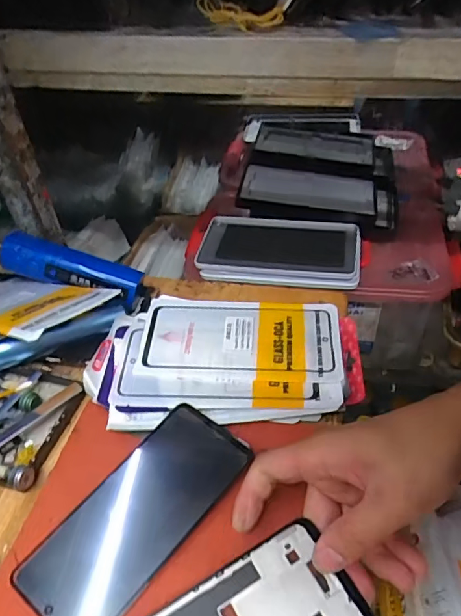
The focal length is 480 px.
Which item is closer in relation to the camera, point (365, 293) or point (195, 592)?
point (195, 592)

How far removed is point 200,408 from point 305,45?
27.1 cm

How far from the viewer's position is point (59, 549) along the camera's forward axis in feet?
1.016

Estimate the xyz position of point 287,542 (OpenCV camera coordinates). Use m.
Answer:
(0.036, 0.146, 0.290)

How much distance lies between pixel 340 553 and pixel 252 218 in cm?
41.9

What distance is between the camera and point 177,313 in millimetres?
448

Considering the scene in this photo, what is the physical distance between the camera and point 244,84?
1.231ft

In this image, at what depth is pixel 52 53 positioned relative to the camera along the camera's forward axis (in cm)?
38.4

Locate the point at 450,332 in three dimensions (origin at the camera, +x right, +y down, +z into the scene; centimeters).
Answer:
(26.4, 3.0, 57.1)

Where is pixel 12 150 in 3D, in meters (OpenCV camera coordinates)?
(-0.184, -0.132, 0.423)

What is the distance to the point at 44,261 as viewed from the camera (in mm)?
455

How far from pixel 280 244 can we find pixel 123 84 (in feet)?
0.812

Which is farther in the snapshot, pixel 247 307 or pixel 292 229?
pixel 292 229

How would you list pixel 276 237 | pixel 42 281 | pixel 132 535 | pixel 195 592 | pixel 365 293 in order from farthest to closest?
pixel 276 237 > pixel 365 293 > pixel 42 281 > pixel 132 535 > pixel 195 592

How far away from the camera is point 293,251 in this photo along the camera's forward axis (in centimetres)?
55.7

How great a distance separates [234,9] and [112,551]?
1.280ft

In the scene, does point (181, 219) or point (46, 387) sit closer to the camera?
point (46, 387)

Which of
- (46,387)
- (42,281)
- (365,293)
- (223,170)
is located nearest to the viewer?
(46,387)

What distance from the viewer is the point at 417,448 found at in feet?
0.874

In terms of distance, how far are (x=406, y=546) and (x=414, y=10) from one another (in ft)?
1.186

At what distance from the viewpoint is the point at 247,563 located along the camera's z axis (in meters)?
0.284

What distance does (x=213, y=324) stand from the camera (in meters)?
0.439

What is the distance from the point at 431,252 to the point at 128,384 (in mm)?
382
